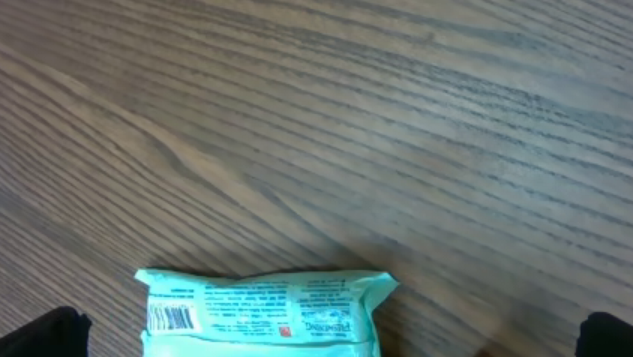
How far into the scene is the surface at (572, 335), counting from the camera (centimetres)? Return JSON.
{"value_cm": 20.9}
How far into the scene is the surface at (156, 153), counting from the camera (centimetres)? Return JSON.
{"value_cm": 26.1}
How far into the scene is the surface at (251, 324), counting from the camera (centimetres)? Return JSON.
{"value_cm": 21.9}
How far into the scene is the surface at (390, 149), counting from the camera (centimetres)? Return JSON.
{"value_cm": 23.1}
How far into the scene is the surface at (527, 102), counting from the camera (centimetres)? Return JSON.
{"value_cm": 21.6}
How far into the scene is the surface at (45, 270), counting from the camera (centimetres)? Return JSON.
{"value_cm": 27.5}
